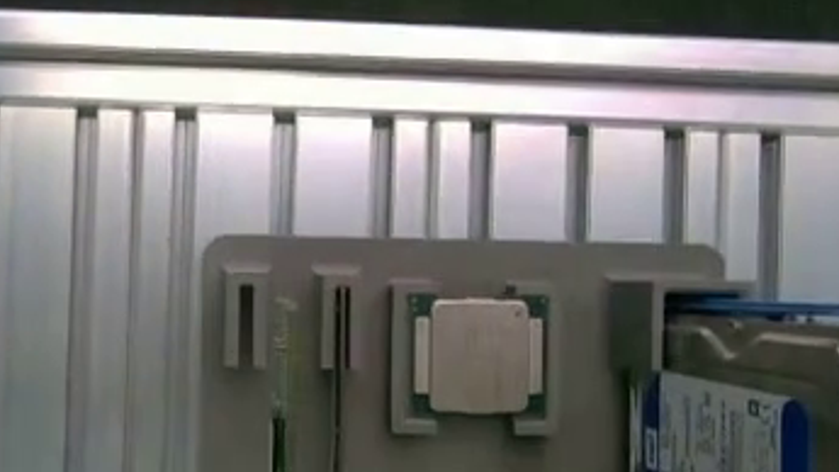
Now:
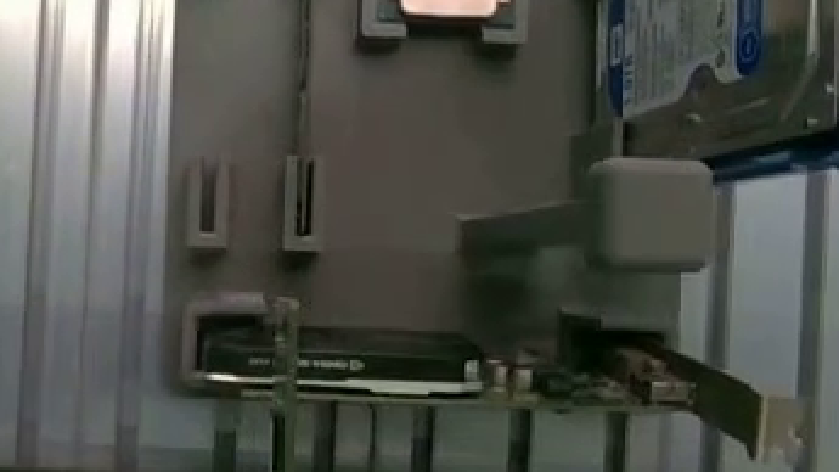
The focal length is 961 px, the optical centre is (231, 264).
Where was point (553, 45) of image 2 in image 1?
[585, 426]
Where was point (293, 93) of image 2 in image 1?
out of view
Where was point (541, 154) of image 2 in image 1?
out of view
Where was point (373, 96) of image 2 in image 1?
out of view
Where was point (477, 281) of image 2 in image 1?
out of view
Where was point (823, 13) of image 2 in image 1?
out of view
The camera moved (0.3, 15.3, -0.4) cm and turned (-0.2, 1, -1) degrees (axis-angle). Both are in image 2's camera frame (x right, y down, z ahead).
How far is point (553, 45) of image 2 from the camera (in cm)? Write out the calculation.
Match in image 1: (585, 426)
Lens distortion: small
Corrected for the turn = (585, 426) rotated by (0.2, -1, 1) degrees = (563, 428)
Disparity in y = 428 - 45 = 383 px
Pixels from centre = 428 - 264 = 164 px
Depth = (focal length * move down - pixels from centre * move ahead) / disparity = (961 * 15.3 - 164 * (-0.4)) / 383 = (14703.3 - (-65.6)) / 383 = 14768.9 / 383 = 38.6 cm
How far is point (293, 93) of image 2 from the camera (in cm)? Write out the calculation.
Match in image 1: out of view, so can't triangulate
Estimated depth ~ 37.8 cm
